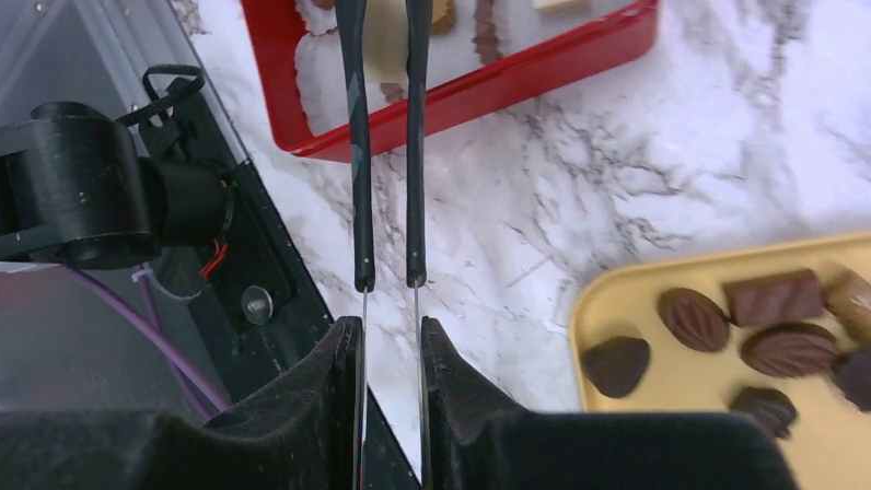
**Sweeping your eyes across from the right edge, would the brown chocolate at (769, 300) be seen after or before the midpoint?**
Before.

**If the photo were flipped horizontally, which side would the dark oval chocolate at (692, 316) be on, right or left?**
Left.

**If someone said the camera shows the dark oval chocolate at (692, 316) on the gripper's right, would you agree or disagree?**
Agree.

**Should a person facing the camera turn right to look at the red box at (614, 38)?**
No.

